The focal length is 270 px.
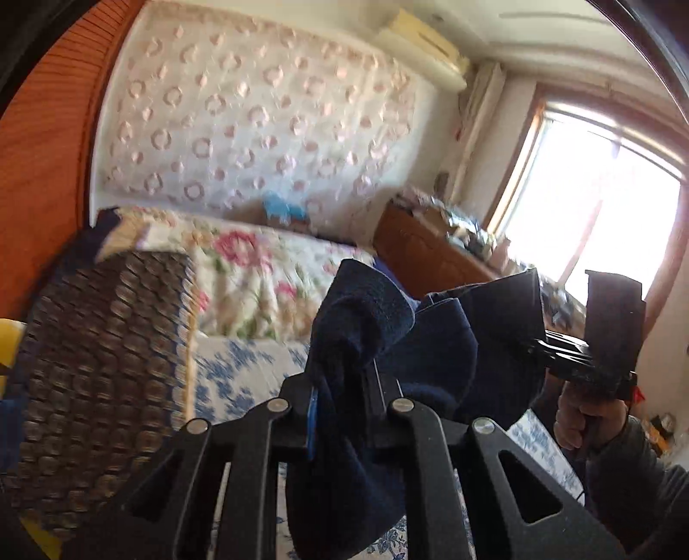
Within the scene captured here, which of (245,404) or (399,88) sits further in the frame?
(399,88)

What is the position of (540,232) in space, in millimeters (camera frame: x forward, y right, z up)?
(1487, 1420, 388)

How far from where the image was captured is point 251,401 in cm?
25.9

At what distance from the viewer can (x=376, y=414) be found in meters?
0.07

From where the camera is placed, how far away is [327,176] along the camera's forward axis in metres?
1.91

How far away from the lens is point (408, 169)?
2.12m

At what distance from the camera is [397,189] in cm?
220.1

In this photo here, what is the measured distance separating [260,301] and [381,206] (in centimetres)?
171.8

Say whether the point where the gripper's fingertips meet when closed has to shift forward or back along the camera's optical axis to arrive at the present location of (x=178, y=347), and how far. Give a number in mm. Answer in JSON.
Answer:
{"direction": "forward", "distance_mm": 59}

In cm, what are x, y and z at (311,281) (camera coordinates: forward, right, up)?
(107.2, -12.6, 1.8)

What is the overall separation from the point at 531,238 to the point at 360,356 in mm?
2022

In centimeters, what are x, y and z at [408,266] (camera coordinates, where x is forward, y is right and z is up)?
(196.1, 49.6, 14.8)

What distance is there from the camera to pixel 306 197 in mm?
1955

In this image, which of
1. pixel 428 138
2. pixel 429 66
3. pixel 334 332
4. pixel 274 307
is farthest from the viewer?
pixel 428 138

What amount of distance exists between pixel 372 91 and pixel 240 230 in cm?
146.4

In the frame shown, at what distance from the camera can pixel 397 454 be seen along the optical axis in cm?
6.5

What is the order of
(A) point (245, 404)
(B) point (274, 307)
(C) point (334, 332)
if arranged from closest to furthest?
1. (C) point (334, 332)
2. (A) point (245, 404)
3. (B) point (274, 307)

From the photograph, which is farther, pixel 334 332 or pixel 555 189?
pixel 555 189

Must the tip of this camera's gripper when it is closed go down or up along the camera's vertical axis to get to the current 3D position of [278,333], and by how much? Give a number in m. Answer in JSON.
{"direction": "down", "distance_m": 0.099}

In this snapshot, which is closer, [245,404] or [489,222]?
[245,404]

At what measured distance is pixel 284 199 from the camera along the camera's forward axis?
6.239 ft

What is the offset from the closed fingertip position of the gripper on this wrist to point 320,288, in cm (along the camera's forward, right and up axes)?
(91.7, -8.5, 2.6)

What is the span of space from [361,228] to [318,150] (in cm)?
79.0

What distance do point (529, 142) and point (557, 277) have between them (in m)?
1.05

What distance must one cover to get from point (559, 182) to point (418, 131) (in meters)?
1.25

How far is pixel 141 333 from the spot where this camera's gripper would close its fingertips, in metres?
0.17

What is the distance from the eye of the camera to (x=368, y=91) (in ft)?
5.24
